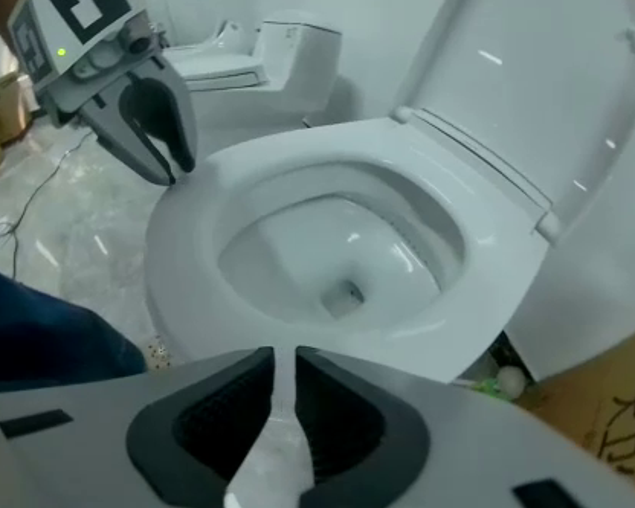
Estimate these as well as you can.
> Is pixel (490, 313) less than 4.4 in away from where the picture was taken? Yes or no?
No.
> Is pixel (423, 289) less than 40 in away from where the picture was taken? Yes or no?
Yes.
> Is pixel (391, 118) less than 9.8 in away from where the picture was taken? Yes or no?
No.
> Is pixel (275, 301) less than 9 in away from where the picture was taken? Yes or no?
No.
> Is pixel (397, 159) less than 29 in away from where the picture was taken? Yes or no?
Yes.
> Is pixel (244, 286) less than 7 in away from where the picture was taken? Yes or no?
No.
